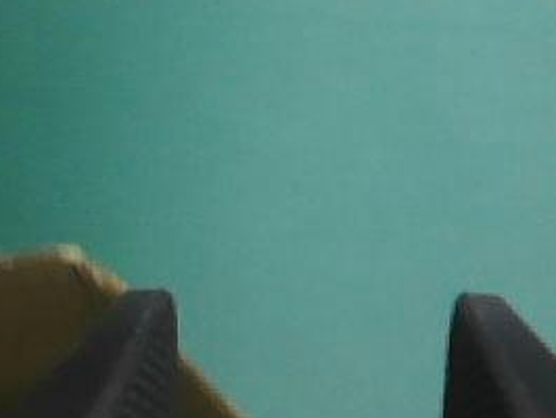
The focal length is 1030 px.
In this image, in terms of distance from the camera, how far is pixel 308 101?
0.458 m

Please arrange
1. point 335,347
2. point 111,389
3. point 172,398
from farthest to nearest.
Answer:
point 335,347
point 172,398
point 111,389

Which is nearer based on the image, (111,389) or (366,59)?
(111,389)

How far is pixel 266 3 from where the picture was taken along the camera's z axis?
48.6 centimetres

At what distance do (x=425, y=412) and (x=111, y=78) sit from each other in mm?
203

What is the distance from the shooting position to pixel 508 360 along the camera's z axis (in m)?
0.102

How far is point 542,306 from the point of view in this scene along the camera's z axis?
0.410 metres

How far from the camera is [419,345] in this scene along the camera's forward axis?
0.405 m

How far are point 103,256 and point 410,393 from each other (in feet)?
0.445

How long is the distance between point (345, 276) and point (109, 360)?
1.055ft

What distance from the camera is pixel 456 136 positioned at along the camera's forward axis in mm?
446

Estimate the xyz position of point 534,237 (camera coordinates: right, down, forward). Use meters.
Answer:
(0.104, 0.011, 0.423)

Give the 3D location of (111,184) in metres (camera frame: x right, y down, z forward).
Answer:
(-0.071, -0.011, 0.446)

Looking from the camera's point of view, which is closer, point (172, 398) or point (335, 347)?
point (172, 398)

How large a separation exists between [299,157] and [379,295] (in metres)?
0.071

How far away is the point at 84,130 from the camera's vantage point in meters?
0.460

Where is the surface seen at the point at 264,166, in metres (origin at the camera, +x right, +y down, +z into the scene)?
(-0.006, -0.018, 0.445)

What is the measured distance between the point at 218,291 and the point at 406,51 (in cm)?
14.2

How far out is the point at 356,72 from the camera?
1.524 ft

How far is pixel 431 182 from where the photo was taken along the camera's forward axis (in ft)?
1.432

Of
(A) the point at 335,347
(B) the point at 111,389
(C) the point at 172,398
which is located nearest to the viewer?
(B) the point at 111,389

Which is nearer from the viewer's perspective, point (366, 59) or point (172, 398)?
point (172, 398)

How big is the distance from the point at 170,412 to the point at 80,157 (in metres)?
0.345
